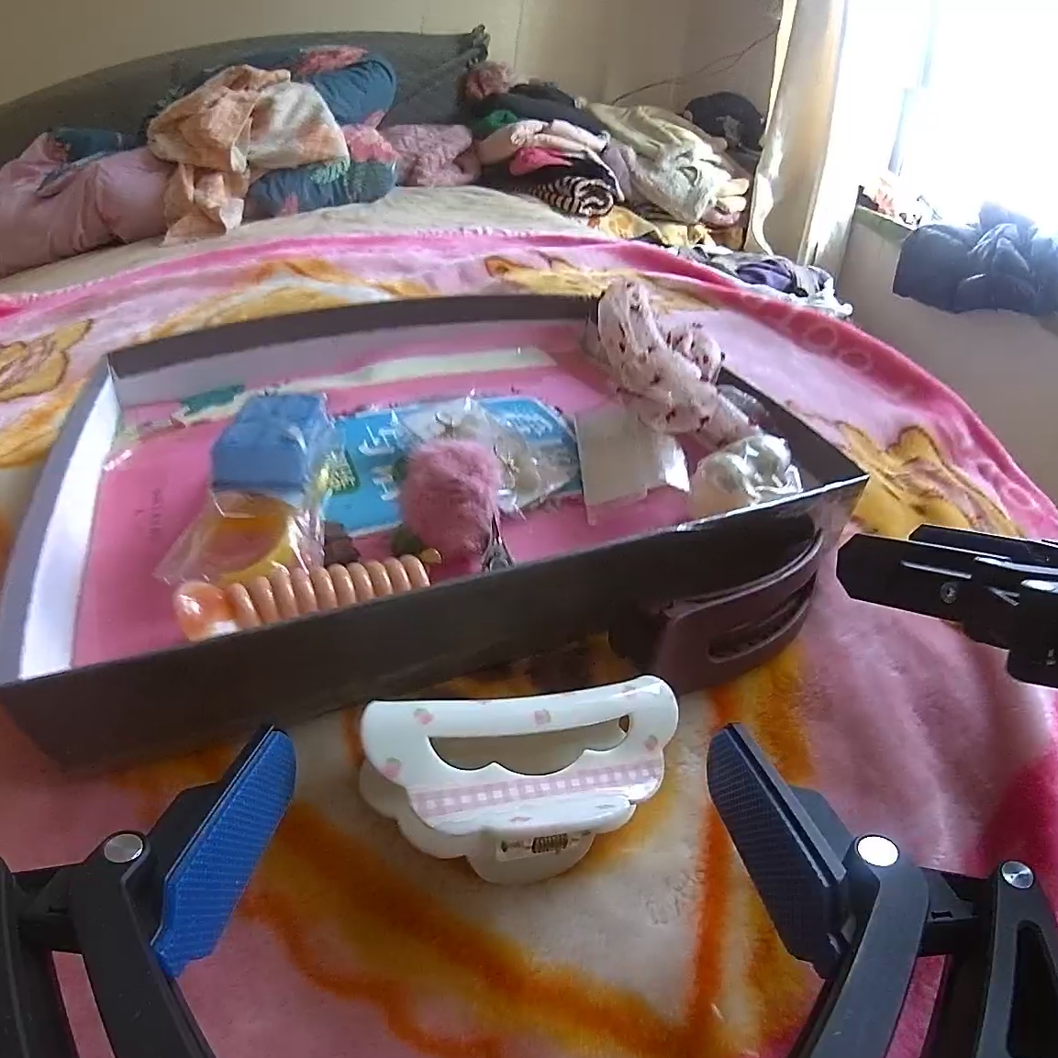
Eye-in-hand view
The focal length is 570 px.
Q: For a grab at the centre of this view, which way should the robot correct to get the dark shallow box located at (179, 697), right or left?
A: left
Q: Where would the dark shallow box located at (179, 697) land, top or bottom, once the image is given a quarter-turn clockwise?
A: top
